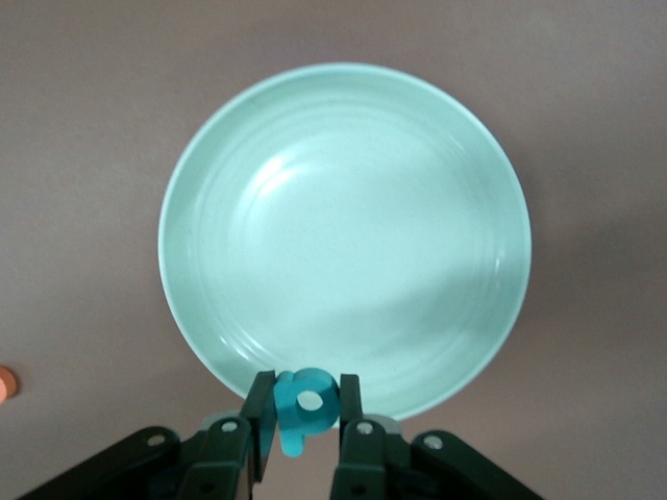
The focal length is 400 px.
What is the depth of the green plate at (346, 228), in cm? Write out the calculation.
Physical size: about 19.6 cm
Edges: (161, 209), (529, 263)
Size in pixels = sqrt((529 - 161)^2 + (263 - 209)^2) = 372 px
Distance from the camera = focal length * physical size / size in pixels = 400 * 19.6 / 372 = 21.1 cm
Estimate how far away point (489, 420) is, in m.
0.26
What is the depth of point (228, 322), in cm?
24.2
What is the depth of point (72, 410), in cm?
27.2
